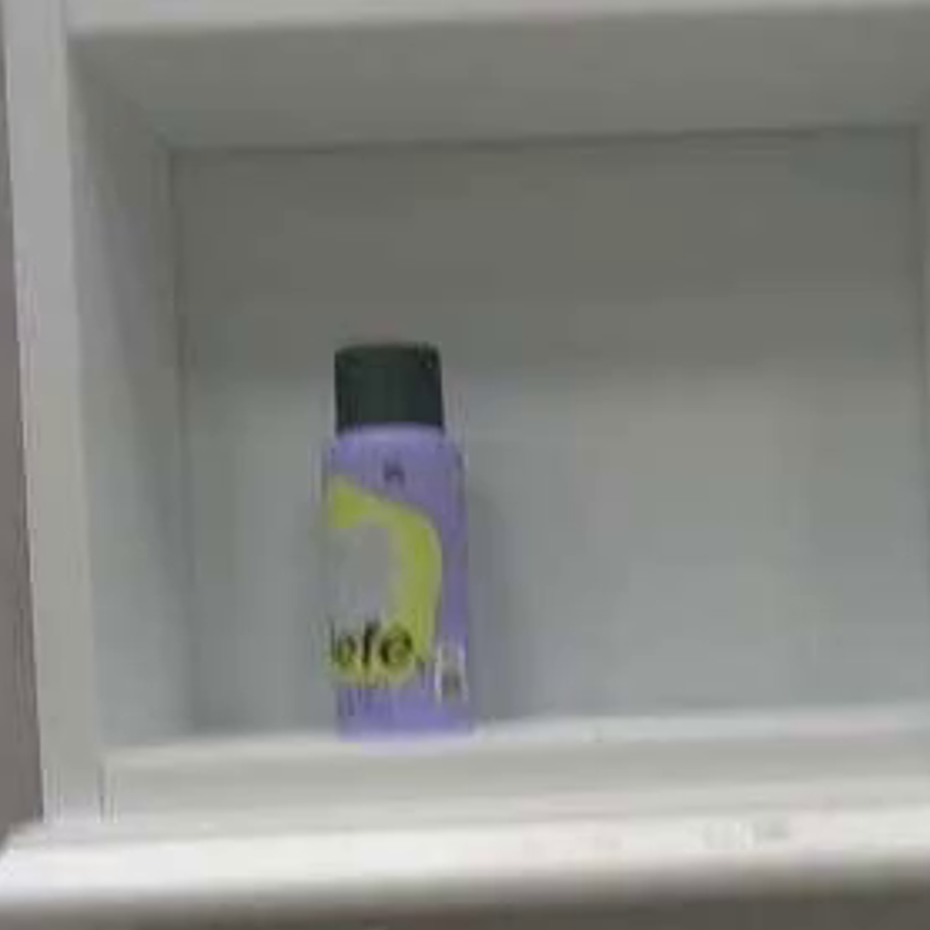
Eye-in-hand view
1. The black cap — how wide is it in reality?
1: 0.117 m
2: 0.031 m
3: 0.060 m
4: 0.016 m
2
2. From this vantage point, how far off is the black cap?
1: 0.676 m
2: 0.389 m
2
